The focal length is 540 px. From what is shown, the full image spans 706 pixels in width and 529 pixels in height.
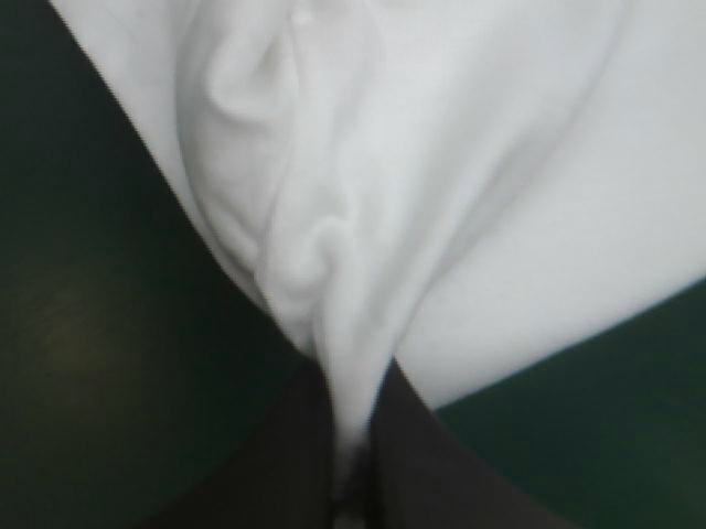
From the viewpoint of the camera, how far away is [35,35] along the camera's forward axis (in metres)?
0.184

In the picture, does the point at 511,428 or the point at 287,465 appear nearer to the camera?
the point at 287,465

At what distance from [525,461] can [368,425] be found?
0.163m

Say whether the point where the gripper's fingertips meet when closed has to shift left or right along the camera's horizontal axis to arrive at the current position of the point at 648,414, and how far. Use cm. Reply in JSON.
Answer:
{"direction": "right", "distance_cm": 12.2}

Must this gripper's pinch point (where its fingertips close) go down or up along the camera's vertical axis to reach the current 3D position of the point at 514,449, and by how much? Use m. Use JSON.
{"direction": "down", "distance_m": 0.054}

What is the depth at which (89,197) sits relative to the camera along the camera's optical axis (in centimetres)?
19.2

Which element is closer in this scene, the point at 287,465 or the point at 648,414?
the point at 287,465

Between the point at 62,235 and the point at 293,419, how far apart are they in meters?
0.145

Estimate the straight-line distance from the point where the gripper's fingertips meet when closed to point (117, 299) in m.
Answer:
0.116

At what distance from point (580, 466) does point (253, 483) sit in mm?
201

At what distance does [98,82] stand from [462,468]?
6.90 inches

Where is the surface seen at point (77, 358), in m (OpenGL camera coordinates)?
(-0.098, -0.044, -0.200)

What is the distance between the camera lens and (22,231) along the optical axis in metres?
0.191

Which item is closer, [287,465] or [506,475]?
[287,465]

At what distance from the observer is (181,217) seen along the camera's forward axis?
7.76 inches

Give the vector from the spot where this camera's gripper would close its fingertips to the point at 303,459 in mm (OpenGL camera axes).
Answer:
(-8, 2, 47)

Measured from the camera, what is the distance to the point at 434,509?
0.201 feet

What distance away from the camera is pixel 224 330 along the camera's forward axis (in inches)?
8.05

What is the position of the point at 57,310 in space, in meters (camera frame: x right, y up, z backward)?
(-0.104, -0.026, -0.196)

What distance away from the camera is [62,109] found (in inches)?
7.39

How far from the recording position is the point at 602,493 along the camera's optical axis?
8.96 inches

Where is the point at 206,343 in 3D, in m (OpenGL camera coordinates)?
(-0.053, -0.040, -0.204)

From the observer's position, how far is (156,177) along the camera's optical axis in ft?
0.637
